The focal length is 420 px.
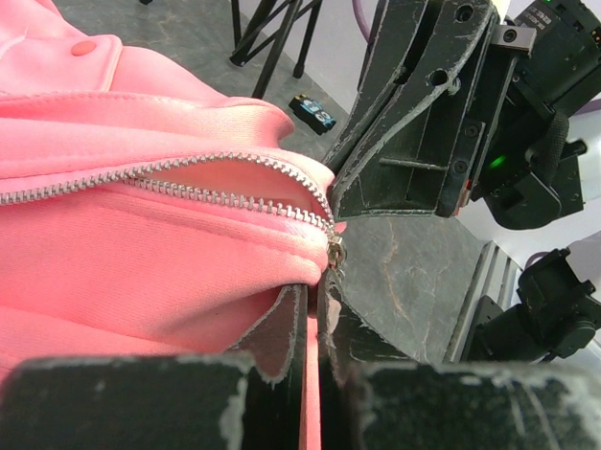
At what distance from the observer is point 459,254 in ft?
2.06

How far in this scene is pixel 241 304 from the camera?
13.5 cm

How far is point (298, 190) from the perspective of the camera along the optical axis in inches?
5.22

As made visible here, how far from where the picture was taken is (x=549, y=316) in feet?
1.32

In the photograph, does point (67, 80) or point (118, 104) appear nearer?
point (118, 104)

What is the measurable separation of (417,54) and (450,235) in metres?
0.52

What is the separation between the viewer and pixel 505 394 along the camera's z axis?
1.21 inches

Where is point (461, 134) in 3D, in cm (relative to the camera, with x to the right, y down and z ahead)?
(7.7, -4.3, 19.4)

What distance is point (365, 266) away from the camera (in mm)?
469

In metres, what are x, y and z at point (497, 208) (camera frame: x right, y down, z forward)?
(0.142, -0.012, 0.291)

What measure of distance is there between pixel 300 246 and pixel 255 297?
2.4cm

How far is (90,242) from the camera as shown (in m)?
0.13

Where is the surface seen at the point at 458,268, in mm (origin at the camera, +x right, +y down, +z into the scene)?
(233, 64, 599)

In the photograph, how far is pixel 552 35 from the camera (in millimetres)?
230

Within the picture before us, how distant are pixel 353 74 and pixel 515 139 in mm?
532

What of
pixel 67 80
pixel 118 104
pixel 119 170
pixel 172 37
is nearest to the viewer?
pixel 119 170

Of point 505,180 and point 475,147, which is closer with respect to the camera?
point 475,147

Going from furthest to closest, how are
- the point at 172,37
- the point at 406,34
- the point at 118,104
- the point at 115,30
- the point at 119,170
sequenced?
the point at 172,37
the point at 115,30
the point at 406,34
the point at 118,104
the point at 119,170

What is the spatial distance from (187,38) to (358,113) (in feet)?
1.65

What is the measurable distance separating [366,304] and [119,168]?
340 millimetres

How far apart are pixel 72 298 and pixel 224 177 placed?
60 millimetres

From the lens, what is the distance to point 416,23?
0.19 m
